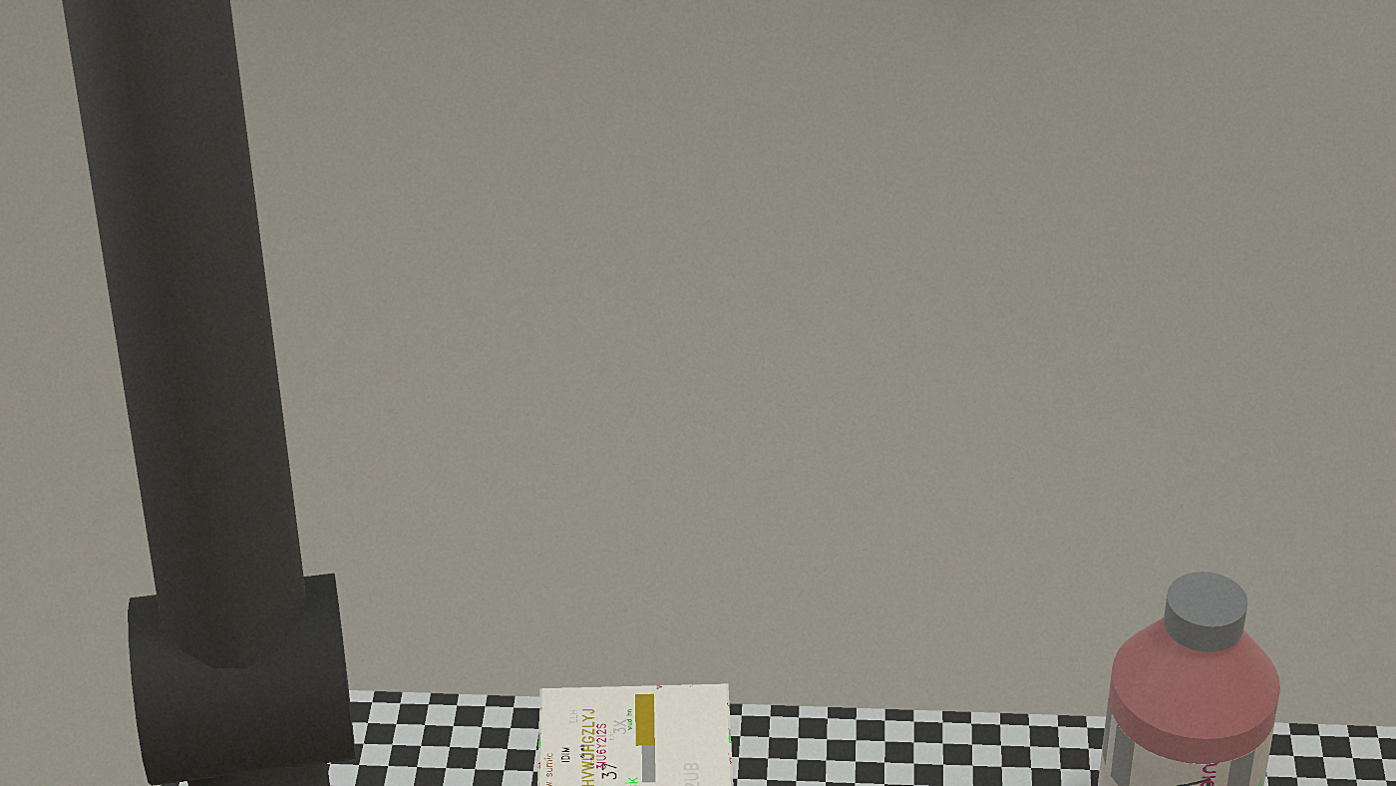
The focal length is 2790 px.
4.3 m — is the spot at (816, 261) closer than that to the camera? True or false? True.
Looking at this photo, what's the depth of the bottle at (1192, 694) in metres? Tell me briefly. Roughly 1.05 m from the viewpoint.
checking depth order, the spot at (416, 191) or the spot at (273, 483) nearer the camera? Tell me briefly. It looks like the spot at (273, 483) is nearer.
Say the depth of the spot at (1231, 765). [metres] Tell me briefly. 1.06 m from the camera.
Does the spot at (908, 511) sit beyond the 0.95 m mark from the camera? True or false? True.
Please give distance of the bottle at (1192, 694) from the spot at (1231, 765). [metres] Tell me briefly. About 0.04 m, straight-line.
